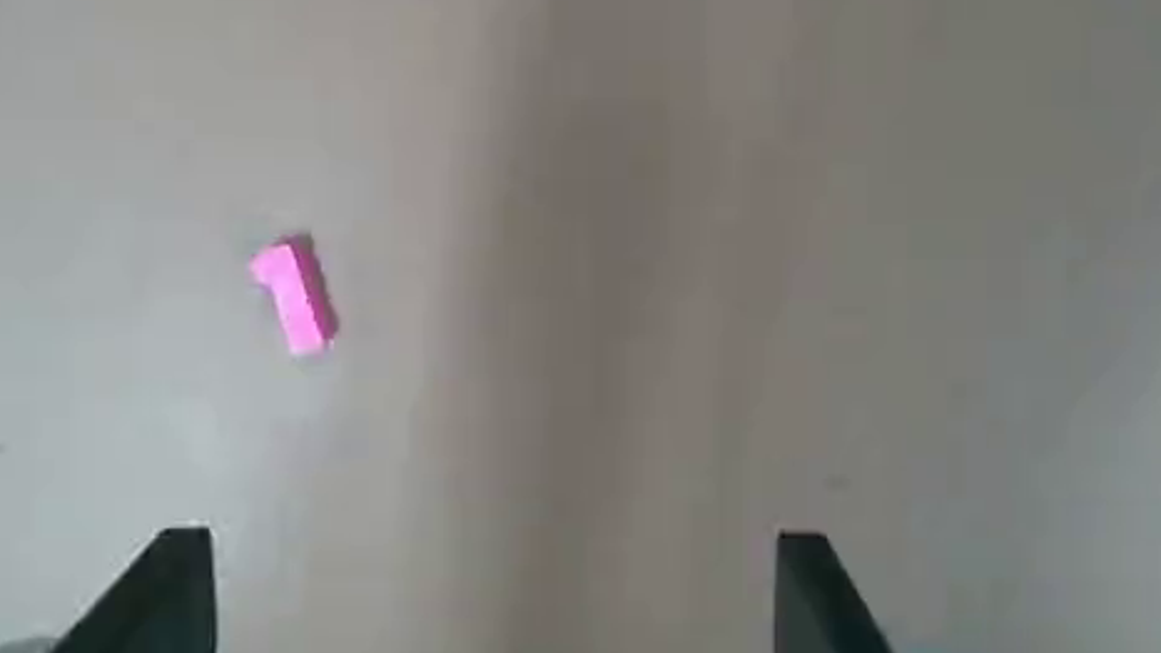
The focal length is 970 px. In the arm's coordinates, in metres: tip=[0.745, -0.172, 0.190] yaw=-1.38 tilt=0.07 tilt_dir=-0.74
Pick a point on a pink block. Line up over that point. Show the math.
Pink block: pixel (290, 270)
Where the gripper would land: (509, 329)
Gap right in the image ≈ -0.075 m
Gap up in the image ≈ 0.024 m
Image right, in the arm's axes = (cos(yaw), sin(yaw)) = (cos(-1.38), sin(-1.38)) = (0.190, -0.982)
Image up, in the arm's axes = (-sin(yaw), cos(yaw)) = (0.982, 0.190)
Move = gap right × image right + gap up × image up = -0.075 × (0.190, -0.982) + 0.024 × (0.982, 0.190) = (0.009, 0.078) m
Target = tip + move = (0.745, -0.172) + (0.009, 0.078) = (0.754, -0.094) m
Distance to move = √(0.009² + 0.078²) = 0.079 m
Lined up to begin with (within 0.02 m)? 0.079 ≥ 0.02, so no
